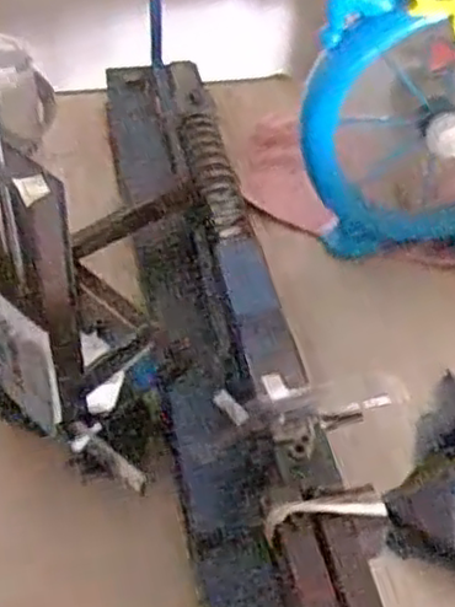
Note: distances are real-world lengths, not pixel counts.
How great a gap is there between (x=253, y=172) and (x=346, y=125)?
0.216 m

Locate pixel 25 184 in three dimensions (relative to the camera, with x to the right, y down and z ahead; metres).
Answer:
(-0.094, -0.056, 0.383)

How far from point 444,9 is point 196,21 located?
2.973 ft

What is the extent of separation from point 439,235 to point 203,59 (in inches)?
35.10

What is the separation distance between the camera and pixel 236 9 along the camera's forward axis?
1.420 m

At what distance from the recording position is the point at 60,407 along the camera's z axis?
1.703 ft

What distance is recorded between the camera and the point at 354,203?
2.419 feet

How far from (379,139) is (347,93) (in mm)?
59

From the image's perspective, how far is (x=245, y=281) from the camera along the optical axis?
54.1 centimetres

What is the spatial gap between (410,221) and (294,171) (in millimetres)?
174

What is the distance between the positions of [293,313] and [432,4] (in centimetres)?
30.6

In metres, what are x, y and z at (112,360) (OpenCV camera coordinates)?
(-0.071, 0.035, 0.514)

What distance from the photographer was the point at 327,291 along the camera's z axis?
0.775 metres

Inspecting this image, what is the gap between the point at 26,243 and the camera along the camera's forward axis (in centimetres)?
44.7

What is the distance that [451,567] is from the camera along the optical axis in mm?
555

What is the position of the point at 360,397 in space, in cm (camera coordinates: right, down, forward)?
(7.0, 4.9, 43.8)

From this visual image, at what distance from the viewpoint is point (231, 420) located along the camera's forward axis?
1.487 ft

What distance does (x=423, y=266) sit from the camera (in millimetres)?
767
